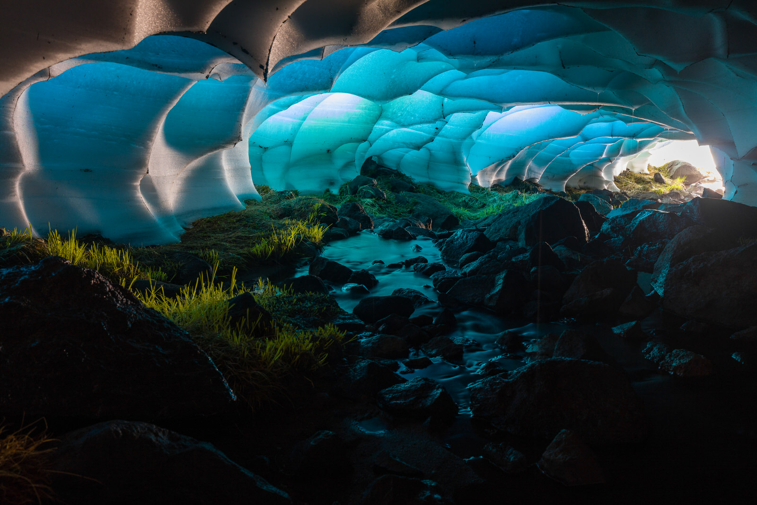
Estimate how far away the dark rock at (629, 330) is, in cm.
479.7
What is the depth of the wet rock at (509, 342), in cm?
459.4
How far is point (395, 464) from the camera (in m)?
2.734
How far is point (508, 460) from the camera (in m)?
2.812
